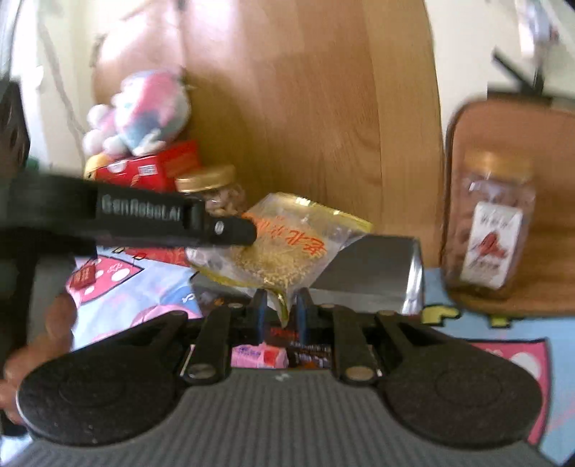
<question>Can you see whether the surface at (507, 266) or the surface at (439, 283) is farther from the camera?</question>
<answer>surface at (439, 283)</answer>
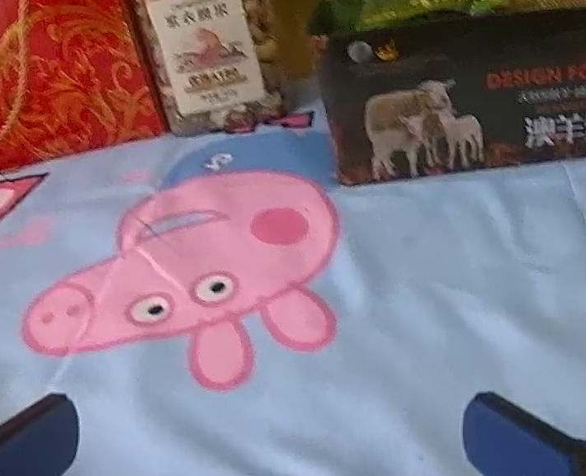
<question>Can you see whether the surface at (19, 286) or the surface at (289, 299) is farther from the camera?</question>
<answer>surface at (19, 286)</answer>
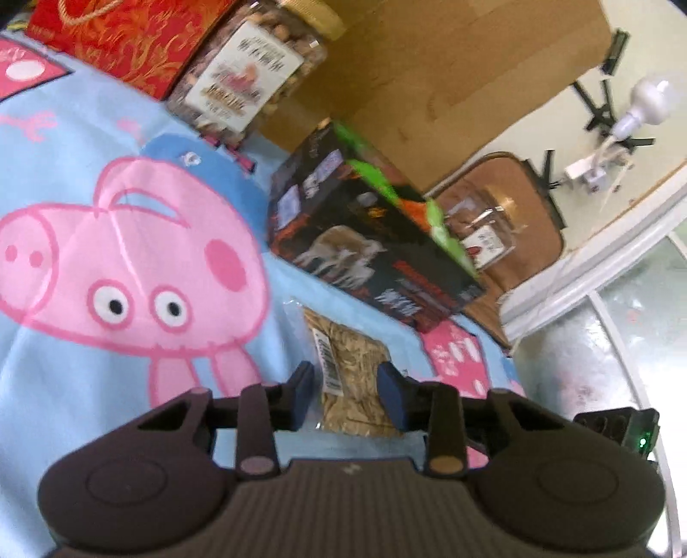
<question>Can you see whether the surface at (189, 255) or the surface at (498, 211) is farther from the camera?</question>
<answer>surface at (498, 211)</answer>
